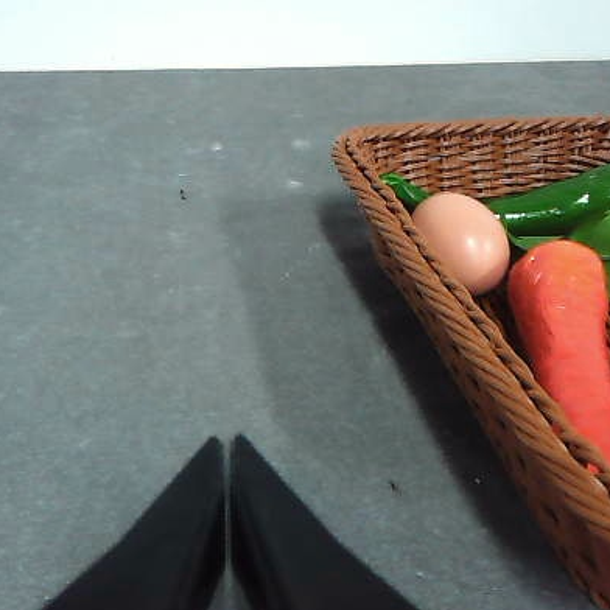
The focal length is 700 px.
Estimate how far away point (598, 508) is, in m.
0.18
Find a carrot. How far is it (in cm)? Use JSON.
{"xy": [568, 349], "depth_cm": 27.2}
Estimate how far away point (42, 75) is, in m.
0.69
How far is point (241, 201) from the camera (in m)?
0.47
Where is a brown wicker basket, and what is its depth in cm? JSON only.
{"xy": [464, 333], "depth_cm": 24.7}
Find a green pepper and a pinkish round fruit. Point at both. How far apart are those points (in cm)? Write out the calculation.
Green pepper: pixel (590, 189), depth ≈ 37.5 cm
Pinkish round fruit: pixel (464, 238), depth ≈ 33.1 cm
Difference in the image plane ≈ 8.5 cm
Depth difference = 37.5 - 33.1 = 4.4 cm
Straight-line distance = sqrt(difference in the image plane^2 + depth difference^2) = sqrt(8.5^2 + 4.4^2) = 9.6 cm
